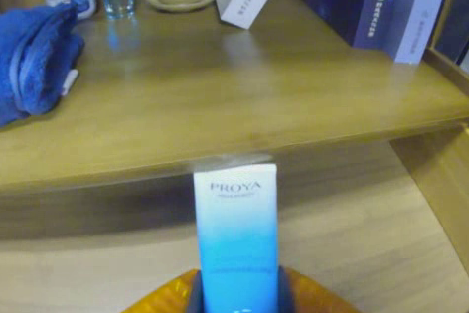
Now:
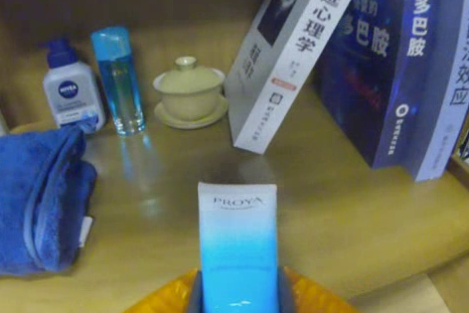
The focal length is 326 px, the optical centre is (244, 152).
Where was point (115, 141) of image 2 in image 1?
[104, 24]
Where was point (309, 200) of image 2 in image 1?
[290, 62]
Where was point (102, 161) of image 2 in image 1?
[90, 35]
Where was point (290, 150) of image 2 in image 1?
[274, 29]
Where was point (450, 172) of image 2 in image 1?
[428, 61]
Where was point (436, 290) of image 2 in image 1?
[418, 188]
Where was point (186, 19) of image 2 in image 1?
out of view
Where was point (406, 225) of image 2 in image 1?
[386, 91]
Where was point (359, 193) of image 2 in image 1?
[338, 64]
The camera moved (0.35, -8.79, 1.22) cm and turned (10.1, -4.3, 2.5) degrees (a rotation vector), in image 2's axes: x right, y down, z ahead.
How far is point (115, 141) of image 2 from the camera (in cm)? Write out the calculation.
Same point in image 1: (104, 24)
Lens distortion: too large to triangulate
Depth by eye: about 35.4 cm
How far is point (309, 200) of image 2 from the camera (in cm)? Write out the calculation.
Same point in image 1: (290, 62)
Lens distortion: too large to triangulate
Depth by eye: about 26.8 cm
